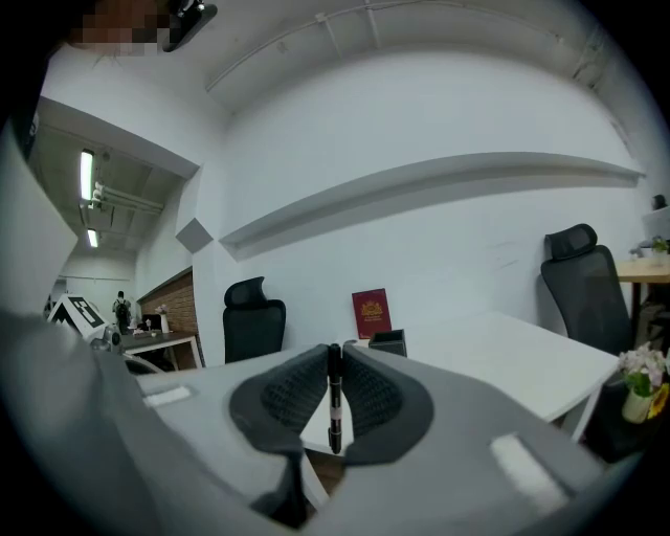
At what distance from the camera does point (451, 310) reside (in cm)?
62.3

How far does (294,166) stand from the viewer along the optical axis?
76.8cm

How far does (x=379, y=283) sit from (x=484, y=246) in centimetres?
54.5

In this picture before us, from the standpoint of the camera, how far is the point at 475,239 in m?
0.601

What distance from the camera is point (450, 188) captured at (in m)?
0.647

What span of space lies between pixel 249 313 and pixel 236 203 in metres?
0.717

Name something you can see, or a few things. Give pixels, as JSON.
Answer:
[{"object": "pen", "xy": [333, 404]}]

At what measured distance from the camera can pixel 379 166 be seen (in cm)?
61.9

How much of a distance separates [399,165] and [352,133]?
0.327m

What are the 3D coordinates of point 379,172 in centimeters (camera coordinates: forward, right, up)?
(61.9, 18.5, 41.4)

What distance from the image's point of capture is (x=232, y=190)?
0.940 m

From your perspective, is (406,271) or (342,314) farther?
(342,314)

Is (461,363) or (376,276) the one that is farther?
(376,276)

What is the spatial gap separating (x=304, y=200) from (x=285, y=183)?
0.561ft

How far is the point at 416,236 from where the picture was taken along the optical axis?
2.284 feet

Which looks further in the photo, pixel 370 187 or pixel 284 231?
pixel 284 231

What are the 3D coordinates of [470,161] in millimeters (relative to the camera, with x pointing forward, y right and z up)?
(536, 638, 503)

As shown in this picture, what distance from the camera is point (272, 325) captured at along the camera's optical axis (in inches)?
29.09
